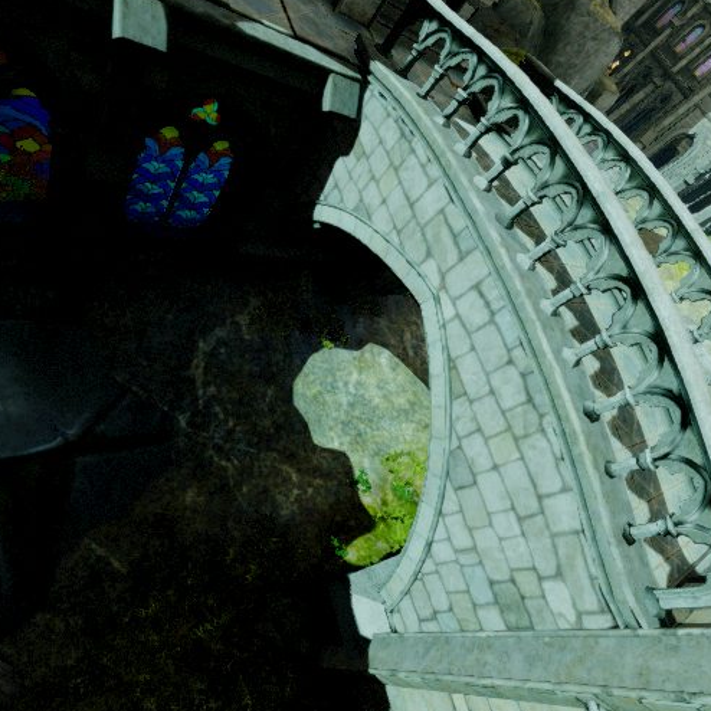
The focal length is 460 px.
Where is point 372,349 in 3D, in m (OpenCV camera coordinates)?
(0.46, -0.19, 13.85)

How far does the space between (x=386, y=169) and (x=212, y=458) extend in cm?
686

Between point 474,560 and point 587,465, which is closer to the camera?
point 587,465

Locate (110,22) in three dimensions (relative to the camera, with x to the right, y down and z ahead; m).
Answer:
(-3.21, -4.35, 5.84)

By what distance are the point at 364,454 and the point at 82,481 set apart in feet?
20.9

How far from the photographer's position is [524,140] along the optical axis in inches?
237

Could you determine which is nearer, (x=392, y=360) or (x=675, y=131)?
(x=392, y=360)

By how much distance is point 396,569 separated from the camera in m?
7.78

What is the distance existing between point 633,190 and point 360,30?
5.76 meters

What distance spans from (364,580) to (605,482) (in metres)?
4.82

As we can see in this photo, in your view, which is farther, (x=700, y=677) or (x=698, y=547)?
(x=698, y=547)

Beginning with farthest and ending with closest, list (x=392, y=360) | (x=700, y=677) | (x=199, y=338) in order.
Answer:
(x=392, y=360) → (x=199, y=338) → (x=700, y=677)

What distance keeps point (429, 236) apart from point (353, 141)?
270cm

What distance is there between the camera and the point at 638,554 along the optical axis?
528 cm

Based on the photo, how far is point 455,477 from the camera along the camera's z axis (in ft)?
22.3

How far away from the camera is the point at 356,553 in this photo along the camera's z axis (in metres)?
10.1

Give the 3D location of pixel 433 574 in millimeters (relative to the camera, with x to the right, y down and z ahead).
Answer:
(1190, 3382, 7182)

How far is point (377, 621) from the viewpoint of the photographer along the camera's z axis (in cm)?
787

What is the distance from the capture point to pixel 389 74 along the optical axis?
7.36 meters

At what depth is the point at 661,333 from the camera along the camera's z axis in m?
4.89

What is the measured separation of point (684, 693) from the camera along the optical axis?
4.08 metres

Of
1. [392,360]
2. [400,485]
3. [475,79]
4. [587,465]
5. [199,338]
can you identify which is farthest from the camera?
[392,360]

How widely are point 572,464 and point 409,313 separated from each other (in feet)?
35.2
